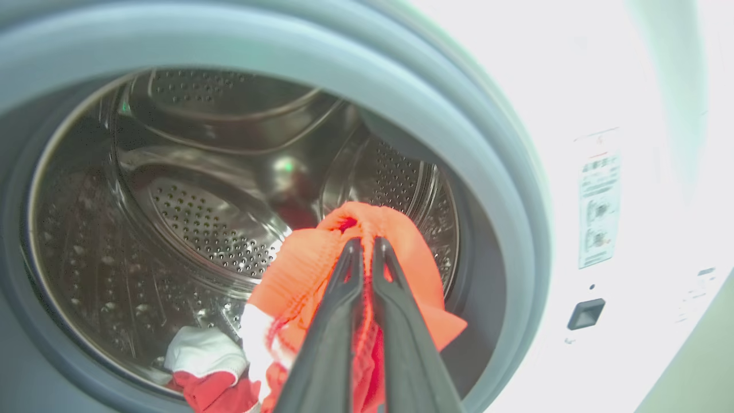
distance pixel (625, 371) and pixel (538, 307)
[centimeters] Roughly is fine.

About 11 centimeters.

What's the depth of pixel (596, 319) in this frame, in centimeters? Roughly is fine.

About 14 centimeters.

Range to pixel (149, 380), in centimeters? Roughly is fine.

About 23 centimeters.

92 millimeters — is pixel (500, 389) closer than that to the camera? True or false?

False.

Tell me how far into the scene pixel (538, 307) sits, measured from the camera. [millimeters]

About 125 millimeters.

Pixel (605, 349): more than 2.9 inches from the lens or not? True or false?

True.

